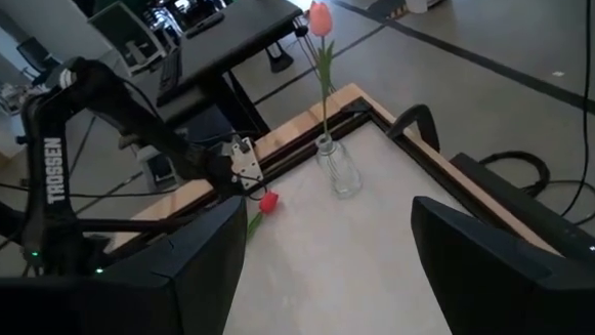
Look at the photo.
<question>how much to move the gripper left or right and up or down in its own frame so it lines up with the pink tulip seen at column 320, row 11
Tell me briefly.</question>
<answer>Go 0.016 m right and 0.075 m up.</answer>
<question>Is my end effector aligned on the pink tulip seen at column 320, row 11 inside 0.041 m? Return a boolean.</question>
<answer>False</answer>
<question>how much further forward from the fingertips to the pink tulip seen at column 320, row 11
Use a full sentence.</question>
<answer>Only counting the approach direction, the pink tulip seen at column 320, row 11 is forward of the fingertip plane by 0.413 m.</answer>
